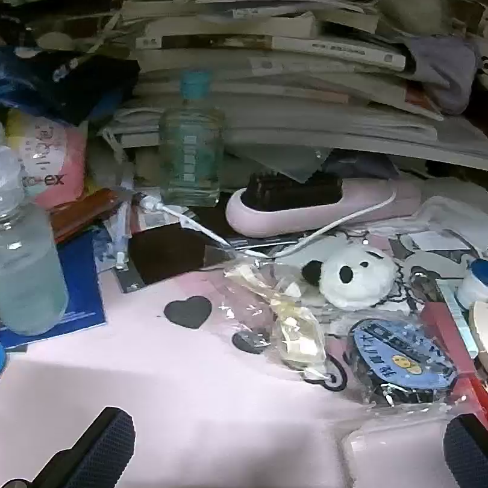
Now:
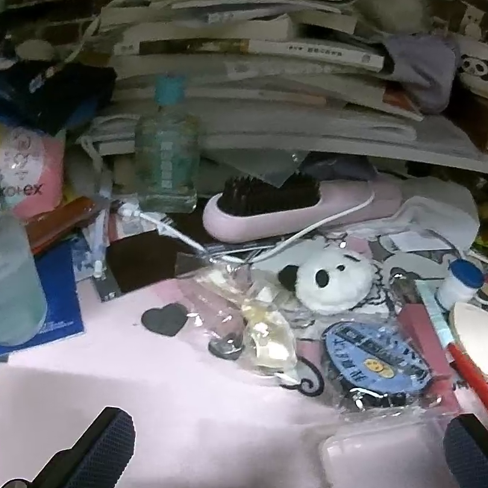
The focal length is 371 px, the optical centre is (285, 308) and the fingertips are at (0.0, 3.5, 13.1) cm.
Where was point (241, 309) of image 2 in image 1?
[271, 303]
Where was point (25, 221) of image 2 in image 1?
[48, 210]
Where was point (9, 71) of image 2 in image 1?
[33, 61]
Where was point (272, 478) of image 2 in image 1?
[292, 472]
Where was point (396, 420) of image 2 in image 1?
[423, 415]
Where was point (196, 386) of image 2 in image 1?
[220, 379]
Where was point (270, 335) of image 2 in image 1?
[301, 330]
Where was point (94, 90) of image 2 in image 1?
[117, 82]
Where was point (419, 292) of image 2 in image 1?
[440, 291]
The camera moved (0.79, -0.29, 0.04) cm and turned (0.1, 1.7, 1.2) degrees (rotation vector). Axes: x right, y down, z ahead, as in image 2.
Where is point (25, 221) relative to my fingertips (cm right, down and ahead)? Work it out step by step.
Same point in image 1: (48, 210)
Lens distortion: too large to triangulate
Estimated depth ≈ 22.8 cm
Right of the camera ≈ -19.9 cm
Down from the camera ≈ -6.6 cm
Offset = (right, down, depth) − fingertips = (-19.9, -6.6, 22.8) − (0.0, 3.5, 13.1) = (-19.9, -10.1, 9.7) cm
Between the fingers? no
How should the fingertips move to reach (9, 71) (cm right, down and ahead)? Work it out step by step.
Same point in image 1: (33, 61)
Lens distortion: too large to triangulate
Estimated depth ≈ 15.2 cm
Right of the camera ≈ -17.8 cm
Down from the camera ≈ -15.3 cm
Offset = (right, down, depth) − fingertips = (-17.8, -15.3, 15.2) − (0.0, 3.5, 13.1) = (-17.8, -18.8, 2.1) cm
Between the fingers? no
